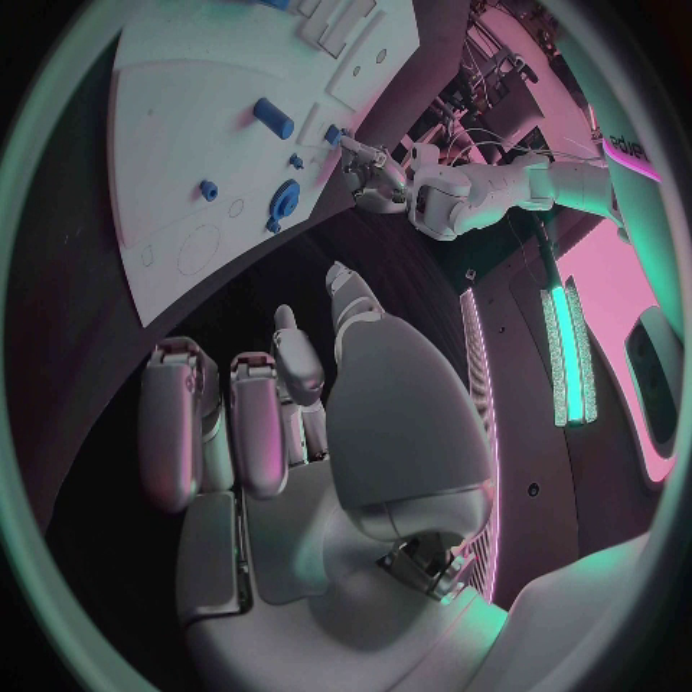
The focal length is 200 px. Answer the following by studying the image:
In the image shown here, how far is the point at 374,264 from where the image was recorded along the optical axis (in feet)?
4.392

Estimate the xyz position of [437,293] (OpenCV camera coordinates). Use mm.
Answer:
(1082, -473, 1997)

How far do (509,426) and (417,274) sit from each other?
1.359 m

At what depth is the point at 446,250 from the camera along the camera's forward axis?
98.09 inches

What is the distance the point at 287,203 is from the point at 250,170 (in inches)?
4.18

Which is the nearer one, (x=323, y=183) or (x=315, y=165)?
(x=315, y=165)

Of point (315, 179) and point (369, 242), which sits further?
point (369, 242)

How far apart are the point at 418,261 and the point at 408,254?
20.3cm

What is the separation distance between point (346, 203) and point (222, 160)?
1.932 feet

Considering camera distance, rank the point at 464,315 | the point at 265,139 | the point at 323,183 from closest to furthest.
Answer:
the point at 265,139 < the point at 323,183 < the point at 464,315

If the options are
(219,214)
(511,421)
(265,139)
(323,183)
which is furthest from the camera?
(511,421)

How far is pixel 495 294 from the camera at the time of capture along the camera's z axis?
1.986m

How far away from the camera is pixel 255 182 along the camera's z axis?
0.629ft

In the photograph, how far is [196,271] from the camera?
0.204 m

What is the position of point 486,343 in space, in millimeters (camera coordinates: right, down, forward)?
(1518, -18, 1698)

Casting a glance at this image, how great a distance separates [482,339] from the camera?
1.789 metres

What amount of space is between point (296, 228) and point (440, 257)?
9.096 feet

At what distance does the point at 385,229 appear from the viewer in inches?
67.78

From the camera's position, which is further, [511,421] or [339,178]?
[511,421]

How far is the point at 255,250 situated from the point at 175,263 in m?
0.183

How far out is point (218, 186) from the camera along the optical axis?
13.9 centimetres

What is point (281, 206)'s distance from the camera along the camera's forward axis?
26.7 cm

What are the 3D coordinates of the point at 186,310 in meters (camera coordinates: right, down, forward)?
(-0.234, -0.043, 0.238)
